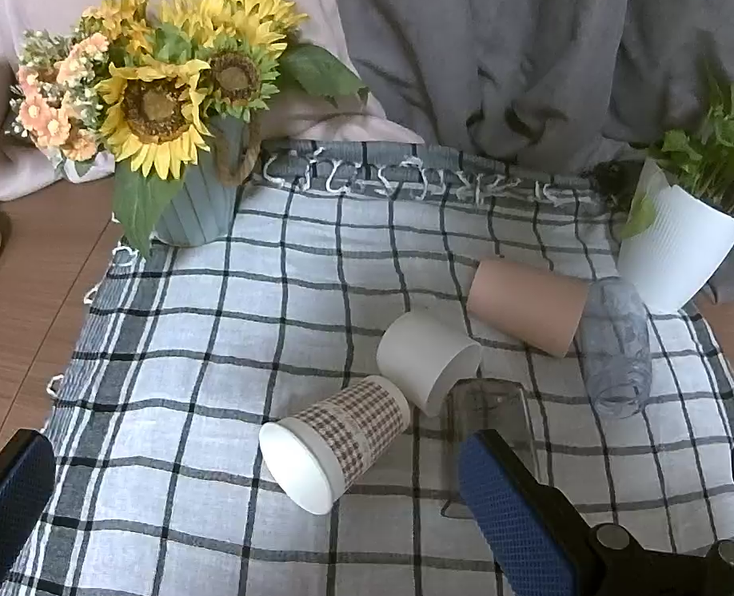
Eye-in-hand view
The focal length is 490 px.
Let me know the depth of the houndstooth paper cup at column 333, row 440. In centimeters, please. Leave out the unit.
30.4
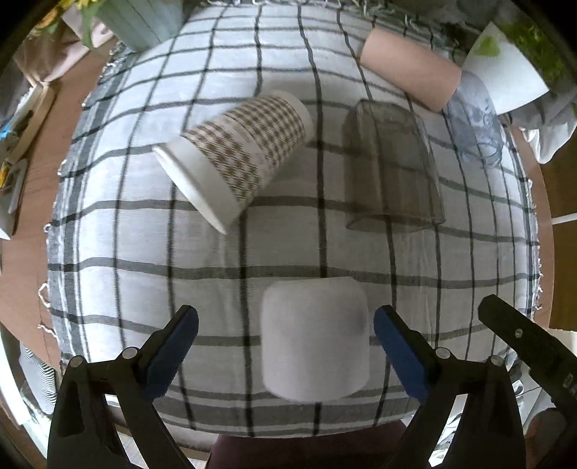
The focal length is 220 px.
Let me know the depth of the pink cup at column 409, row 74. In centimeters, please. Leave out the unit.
15.3
